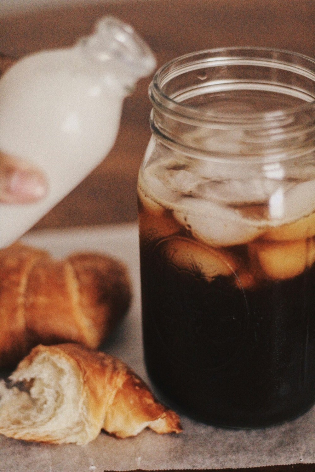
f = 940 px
- the bottle neck grip opening: 1.3 inches
- the bottle neck depth (from camera): 17.9 inches
